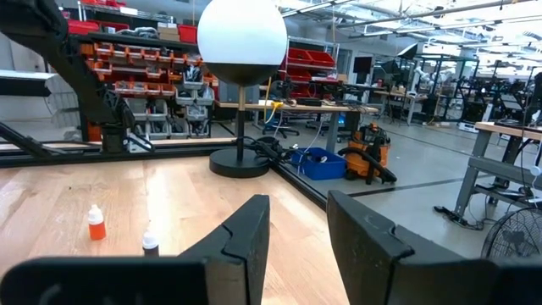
In this image, the orange bottle @ (96, 224) sits on the gripper's left.
The end-effector-frame vertical offset from the gripper line to the orange bottle @ (96, 224) comes out to 17 cm down.
The axial distance from the jaws to the orange bottle @ (96, 224) is 23 cm.
